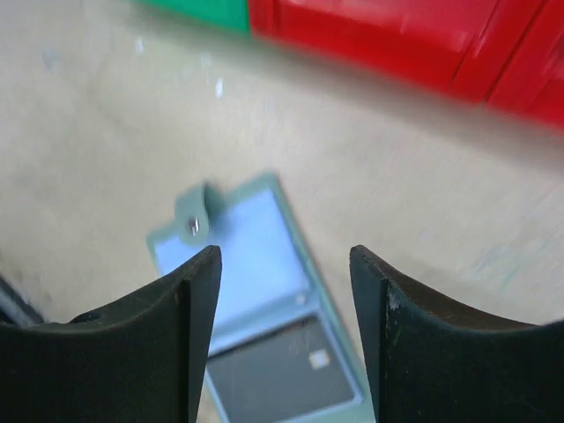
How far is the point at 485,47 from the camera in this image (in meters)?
0.14

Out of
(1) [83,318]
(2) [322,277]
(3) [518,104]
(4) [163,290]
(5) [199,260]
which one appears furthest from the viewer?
(2) [322,277]

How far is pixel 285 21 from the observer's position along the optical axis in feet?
0.55

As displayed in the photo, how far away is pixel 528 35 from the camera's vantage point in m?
0.13

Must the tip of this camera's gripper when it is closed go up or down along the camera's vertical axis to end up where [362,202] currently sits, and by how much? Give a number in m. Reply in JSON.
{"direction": "up", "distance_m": 0.024}

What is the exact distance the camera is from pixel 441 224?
0.19m

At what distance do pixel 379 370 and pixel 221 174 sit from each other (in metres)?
0.16

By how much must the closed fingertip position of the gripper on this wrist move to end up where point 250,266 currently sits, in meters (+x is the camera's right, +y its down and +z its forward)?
(-0.022, 0.015, 0.064)

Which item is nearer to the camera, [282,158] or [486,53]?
[486,53]

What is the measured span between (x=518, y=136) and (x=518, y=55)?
0.05 m

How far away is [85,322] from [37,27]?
30.4 cm

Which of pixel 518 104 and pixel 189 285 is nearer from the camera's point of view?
pixel 189 285

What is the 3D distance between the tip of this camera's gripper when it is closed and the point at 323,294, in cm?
6.7

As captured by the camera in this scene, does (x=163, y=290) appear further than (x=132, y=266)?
No

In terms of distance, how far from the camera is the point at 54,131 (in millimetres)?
267

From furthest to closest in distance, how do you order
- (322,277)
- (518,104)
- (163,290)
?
(322,277), (518,104), (163,290)

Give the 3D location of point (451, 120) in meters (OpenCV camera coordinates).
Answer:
(0.087, -0.051, 0.183)

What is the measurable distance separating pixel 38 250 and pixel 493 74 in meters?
0.33

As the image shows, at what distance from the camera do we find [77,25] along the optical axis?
0.836 feet

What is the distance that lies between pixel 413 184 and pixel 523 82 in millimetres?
68

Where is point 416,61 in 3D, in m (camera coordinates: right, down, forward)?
(0.058, -0.070, 0.154)

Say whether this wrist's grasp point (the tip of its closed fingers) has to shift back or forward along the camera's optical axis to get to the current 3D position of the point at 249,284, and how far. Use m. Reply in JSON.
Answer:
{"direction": "forward", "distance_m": 0.065}

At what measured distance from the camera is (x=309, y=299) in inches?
7.98

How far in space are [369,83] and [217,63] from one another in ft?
0.32

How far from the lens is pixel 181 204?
0.714 feet

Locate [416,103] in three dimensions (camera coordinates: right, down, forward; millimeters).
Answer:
(70, -61, 188)

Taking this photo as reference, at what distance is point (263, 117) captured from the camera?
0.704 ft
